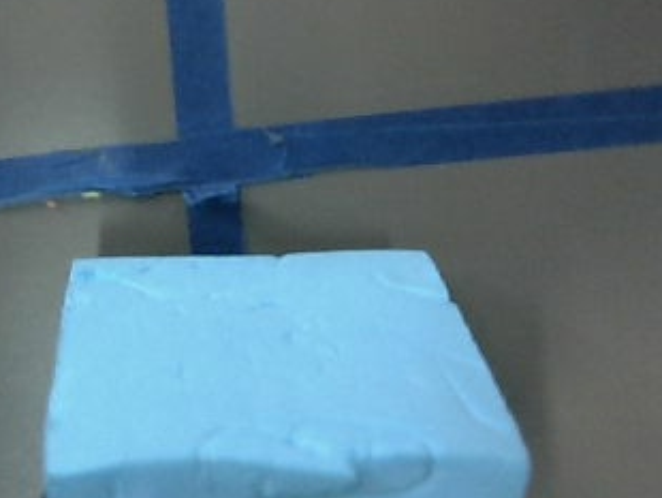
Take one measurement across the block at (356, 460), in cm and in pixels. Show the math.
Real size ≈ 5.7 cm
Opposite edges: (48, 460), (526, 460)
Apparent size = 526 − 48 = 478 px
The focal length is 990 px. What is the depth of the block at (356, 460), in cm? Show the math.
Distance from the camera = focal length × real size / apparent size = 990 × 5.7 / 478 = 11.8 cm
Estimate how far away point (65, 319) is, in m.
0.149
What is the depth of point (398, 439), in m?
0.121
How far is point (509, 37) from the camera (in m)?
0.171
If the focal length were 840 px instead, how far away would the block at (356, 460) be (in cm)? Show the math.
Distance from the camera = focal length × real size / apparent size = 840 × 5.7 / 478 = 10.0 cm
